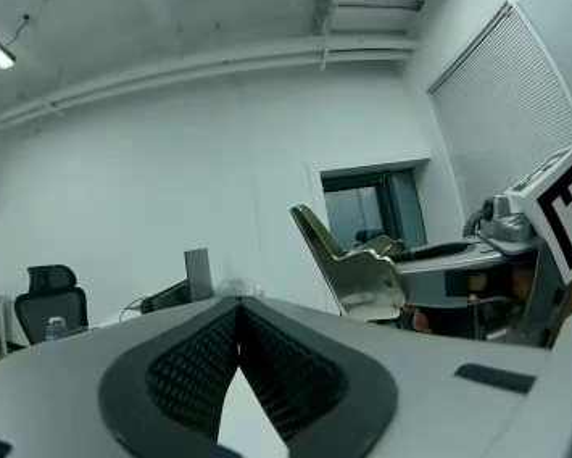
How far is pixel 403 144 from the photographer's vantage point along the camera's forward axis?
7.614 feet

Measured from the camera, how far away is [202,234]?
82.82 inches

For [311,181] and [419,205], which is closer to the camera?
[311,181]

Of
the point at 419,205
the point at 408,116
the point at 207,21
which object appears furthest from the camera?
the point at 419,205

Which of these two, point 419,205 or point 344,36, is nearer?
point 344,36

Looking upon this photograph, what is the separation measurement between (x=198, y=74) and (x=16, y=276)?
10.378 feet

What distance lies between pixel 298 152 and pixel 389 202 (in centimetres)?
109.0

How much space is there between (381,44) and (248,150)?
1.664m

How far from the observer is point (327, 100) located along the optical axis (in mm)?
2272

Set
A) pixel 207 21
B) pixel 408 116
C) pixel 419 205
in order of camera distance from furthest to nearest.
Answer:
pixel 419 205, pixel 408 116, pixel 207 21

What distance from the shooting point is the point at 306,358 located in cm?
8.5

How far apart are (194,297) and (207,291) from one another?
0.337 m

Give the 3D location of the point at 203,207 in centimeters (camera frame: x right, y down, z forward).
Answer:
(-74.0, -18.4, 211.5)

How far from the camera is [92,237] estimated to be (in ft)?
6.531

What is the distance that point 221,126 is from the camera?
7.081 ft

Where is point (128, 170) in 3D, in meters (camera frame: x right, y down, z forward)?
(-1.572, -0.546, 2.051)

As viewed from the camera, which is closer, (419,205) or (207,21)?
(207,21)

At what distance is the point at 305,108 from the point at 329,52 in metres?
0.603

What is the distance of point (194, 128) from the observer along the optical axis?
213.1cm

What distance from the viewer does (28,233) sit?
6.185 ft

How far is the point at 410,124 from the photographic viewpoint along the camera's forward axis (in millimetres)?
2341

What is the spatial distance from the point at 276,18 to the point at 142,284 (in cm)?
309.8

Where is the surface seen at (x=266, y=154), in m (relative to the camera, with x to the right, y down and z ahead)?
(-0.168, -0.693, 2.186)
